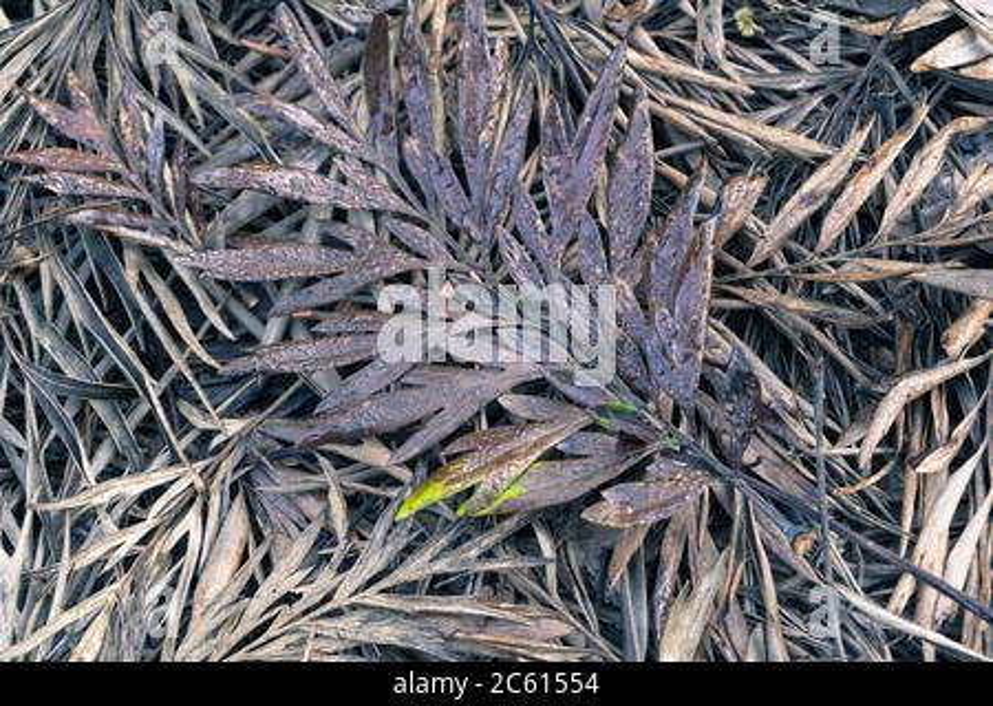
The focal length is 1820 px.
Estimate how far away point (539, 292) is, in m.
0.544
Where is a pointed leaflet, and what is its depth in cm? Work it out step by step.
Position in the image: (674, 296)
Opposite edges: (669, 391), (700, 162)
Span in pixels = √((700 − 669)² + (391 − 162)²) = 231 px
Actual span ≈ 6.8 cm
Distance = focal length × actual span / span in pixels = 1820 × 6.8 / 231 = 53.6 cm
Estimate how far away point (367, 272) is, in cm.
55.0
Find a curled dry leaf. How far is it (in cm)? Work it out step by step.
Position in the image: (808, 197)
Opposite edges: (749, 265), (872, 122)
Span in pixels = √((872 − 749)² + (265 − 122)²) = 189 px
Actual span ≈ 5.8 cm
Distance = focal length × actual span / span in pixels = 1820 × 5.8 / 189 = 55.9 cm
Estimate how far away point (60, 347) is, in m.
0.564
